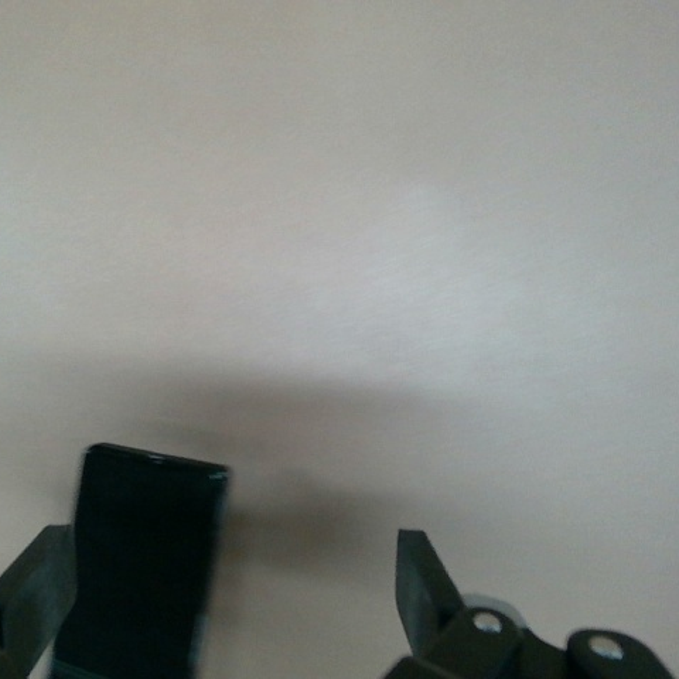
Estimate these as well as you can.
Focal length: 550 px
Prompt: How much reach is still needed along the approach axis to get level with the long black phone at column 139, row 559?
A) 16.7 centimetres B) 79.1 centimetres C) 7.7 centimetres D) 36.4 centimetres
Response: C) 7.7 centimetres

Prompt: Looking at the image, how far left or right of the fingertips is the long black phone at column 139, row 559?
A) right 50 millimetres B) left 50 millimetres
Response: B) left 50 millimetres

